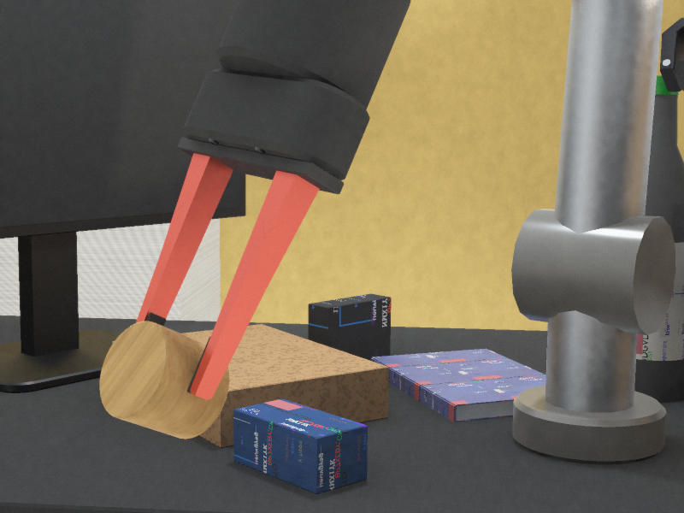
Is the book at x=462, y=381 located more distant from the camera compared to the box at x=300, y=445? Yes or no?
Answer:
yes
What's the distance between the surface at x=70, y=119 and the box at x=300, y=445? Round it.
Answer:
Best guess: 51 cm.
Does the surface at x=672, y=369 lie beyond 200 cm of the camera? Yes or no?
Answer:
no
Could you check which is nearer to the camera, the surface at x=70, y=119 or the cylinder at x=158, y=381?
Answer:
The cylinder at x=158, y=381 is nearer the lens.
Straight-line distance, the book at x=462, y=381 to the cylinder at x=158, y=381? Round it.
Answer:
Best guess: 61 cm.
